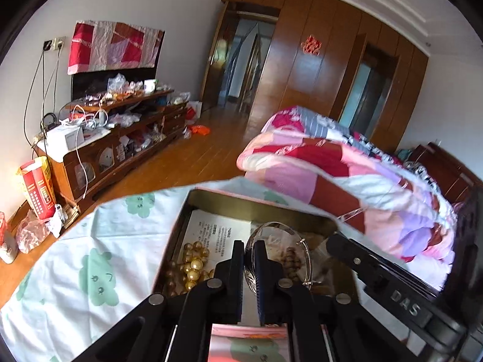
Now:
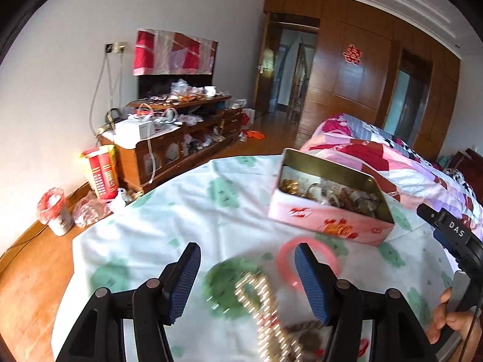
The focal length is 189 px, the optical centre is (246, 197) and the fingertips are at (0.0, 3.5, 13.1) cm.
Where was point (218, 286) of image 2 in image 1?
out of view
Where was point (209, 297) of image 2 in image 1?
out of view
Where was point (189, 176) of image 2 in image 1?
[64, 246]
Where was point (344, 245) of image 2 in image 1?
[279, 351]
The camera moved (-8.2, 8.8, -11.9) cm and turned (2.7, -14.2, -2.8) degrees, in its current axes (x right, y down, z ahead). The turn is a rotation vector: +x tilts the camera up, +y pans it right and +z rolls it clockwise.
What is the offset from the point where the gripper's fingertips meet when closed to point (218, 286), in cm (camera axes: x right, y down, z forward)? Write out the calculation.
In image 1: out of view, so can't triangulate
Estimated depth ≈ 15.7 cm
Right of the camera ≈ -2.6 cm
Down from the camera ≈ 8.1 cm
Offset = (right, down, depth) − fingertips = (-2.6, 8.1, 15.7) − (0.0, 3.5, 13.1) = (-2.6, 4.6, 2.6) cm
Is that point where the fingertips would close? no
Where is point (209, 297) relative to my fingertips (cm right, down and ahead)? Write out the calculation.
In image 1: out of view, so can't triangulate
Estimated depth ≈ 14.5 cm
Right of the camera ≈ -3.3 cm
Down from the camera ≈ 8.7 cm
Offset = (right, down, depth) − fingertips = (-3.3, 8.7, 14.5) − (0.0, 3.5, 13.1) = (-3.3, 5.2, 1.4) cm
Is that point where the fingertips would close? no
